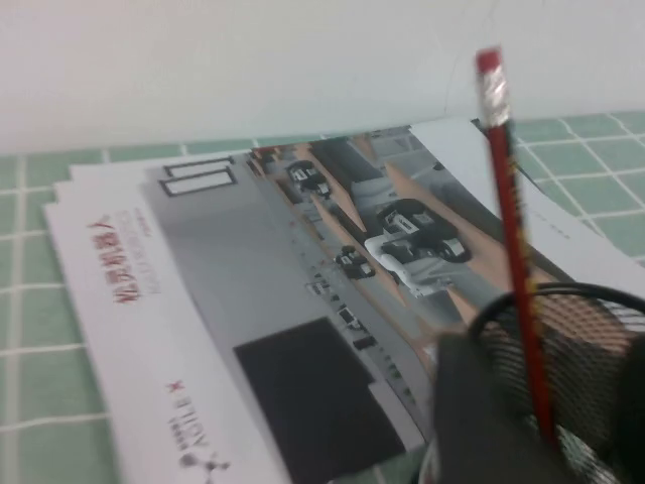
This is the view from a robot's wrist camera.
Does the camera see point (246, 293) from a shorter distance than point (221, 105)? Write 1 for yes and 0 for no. 1
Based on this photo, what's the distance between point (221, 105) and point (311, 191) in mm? about 94 mm
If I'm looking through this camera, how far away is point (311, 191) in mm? about 443 mm
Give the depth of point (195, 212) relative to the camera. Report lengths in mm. about 413 mm
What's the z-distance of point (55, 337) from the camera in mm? about 329 mm
